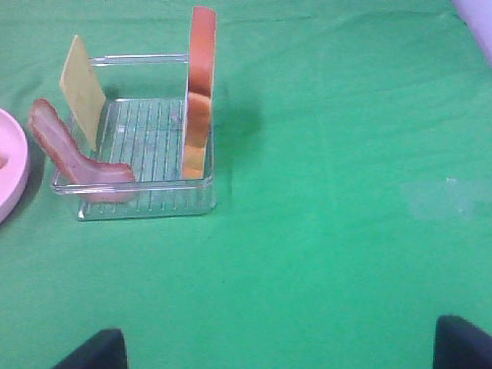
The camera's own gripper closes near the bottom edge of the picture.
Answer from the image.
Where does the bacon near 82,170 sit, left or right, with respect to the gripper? Should be left.
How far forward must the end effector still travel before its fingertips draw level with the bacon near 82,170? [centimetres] 33.8 centimetres forward.
